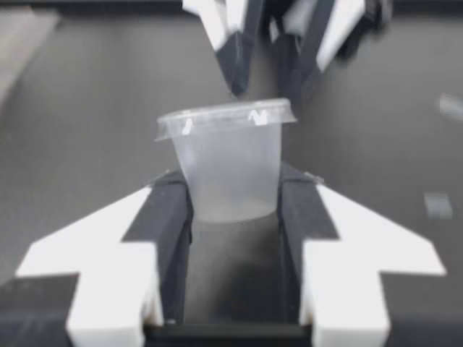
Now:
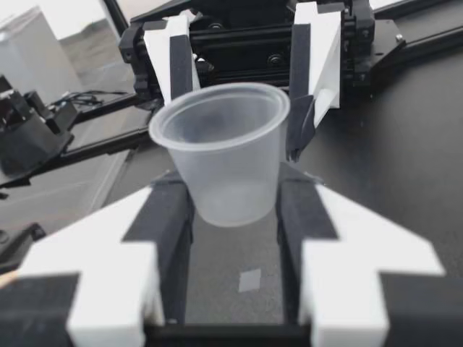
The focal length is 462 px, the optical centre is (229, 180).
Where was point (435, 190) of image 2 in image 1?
[367, 154]
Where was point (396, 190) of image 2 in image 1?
[333, 144]
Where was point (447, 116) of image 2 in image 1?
[394, 86]
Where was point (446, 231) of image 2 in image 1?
[368, 195]
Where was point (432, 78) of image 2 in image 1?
[390, 43]
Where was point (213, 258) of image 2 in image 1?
[142, 165]
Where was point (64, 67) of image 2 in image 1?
out of view
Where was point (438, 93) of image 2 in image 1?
[391, 60]
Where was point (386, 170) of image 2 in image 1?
[328, 122]
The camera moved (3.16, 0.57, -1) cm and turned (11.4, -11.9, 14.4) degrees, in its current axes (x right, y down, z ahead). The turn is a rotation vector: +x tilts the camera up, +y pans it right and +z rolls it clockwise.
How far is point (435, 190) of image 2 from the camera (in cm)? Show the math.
In image 1: (367, 154)
Lens distortion: small
Corrected for the turn = (367, 154) rotated by (-11.4, 11.9, -14.4) degrees = (479, 198)
Shift in x = 479 - 435 = 44 px
Pixels from centre = 479 - 229 = 250 px
Depth = (focal length × move right - pixels from centre × move ahead) / shift = (462 × 3.16 - 250 × (-1)) / 44 = (1459.92 - (-250)) / 44 = 1709.92 / 44 = 38.9 cm
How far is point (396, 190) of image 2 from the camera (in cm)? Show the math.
In image 1: (333, 144)
Lens distortion: small
Corrected for the turn = (333, 144) rotated by (-11.4, 11.9, -14.4) degrees = (438, 197)
Shift in x = 438 - 396 = 42 px
Pixels from centre = 438 - 229 = 209 px
Depth = (focal length × move right - pixels from centre × move ahead) / shift = (462 × 3.16 - 209 × (-1)) / 42 = (1459.92 - (-209)) / 42 = 1668.92 / 42 = 39.7 cm
